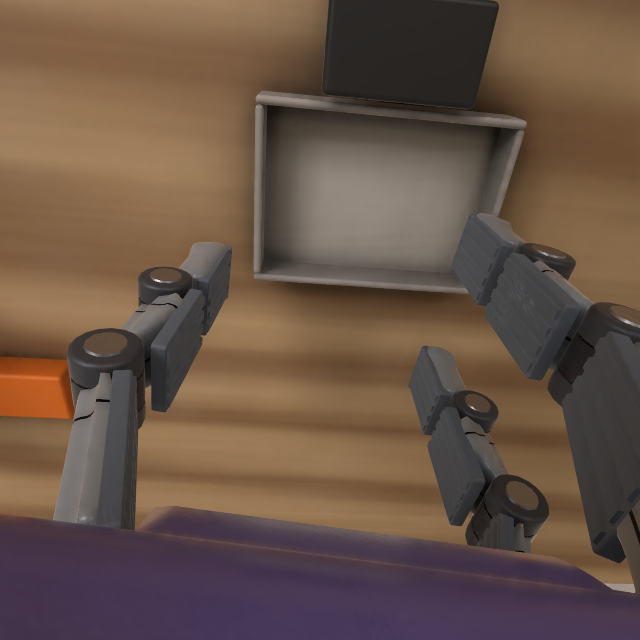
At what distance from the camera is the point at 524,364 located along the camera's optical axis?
0.100m

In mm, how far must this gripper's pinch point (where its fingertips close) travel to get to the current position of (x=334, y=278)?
41

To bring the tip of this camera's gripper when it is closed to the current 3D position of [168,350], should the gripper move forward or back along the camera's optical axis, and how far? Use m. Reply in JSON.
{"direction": "back", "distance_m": 0.048}

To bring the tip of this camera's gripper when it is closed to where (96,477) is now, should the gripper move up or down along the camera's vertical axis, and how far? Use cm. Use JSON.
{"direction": "down", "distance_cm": 2.7}

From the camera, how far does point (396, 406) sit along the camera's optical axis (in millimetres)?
247

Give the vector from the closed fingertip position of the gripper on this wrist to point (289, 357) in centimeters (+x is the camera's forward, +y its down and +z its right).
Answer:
(8.0, 2.2, -2.1)

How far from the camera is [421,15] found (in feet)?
0.433

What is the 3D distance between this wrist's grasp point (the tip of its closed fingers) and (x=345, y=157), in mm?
67

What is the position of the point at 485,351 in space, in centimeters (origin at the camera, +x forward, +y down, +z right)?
(22.8, 1.7, 8.7)

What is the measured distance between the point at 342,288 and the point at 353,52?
0.322ft

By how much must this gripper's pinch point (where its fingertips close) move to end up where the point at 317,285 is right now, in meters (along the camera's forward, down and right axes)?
(0.058, -0.014, -0.006)

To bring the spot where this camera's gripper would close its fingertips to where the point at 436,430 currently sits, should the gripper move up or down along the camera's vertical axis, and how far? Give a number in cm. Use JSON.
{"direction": "down", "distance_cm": 4.0}

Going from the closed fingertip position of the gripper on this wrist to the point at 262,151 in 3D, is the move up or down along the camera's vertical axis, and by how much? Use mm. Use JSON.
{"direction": "up", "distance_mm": 58}

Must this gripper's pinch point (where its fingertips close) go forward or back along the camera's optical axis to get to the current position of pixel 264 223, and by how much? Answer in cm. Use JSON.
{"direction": "forward", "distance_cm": 3.9}

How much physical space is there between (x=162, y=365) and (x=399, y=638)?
0.084m

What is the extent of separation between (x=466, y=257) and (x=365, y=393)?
4.68 inches

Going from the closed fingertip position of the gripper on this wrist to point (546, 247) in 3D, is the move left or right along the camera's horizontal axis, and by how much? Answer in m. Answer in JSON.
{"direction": "right", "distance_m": 0.057}

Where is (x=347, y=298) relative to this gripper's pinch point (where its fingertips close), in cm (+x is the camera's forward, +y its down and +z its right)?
(6.2, -0.8, 0.8)

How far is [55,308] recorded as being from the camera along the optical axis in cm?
20.8

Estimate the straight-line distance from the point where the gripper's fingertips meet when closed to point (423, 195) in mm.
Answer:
71
